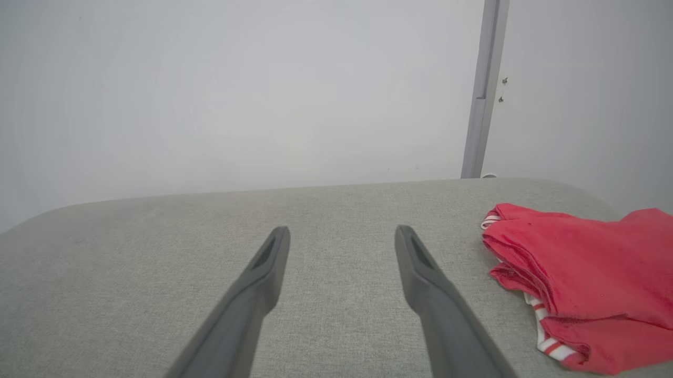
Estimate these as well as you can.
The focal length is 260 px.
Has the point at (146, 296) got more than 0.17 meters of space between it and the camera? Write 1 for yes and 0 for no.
1
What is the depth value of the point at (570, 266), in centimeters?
That's 19.9 centimeters.
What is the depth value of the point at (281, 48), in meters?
0.532 meters, roughly.
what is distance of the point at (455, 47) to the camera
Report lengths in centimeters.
It's roughly 52.9 centimeters from the lens.
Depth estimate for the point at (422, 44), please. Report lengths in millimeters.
527 millimeters, roughly.
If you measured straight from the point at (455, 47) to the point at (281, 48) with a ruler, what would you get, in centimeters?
I'd say 35.7 centimeters.
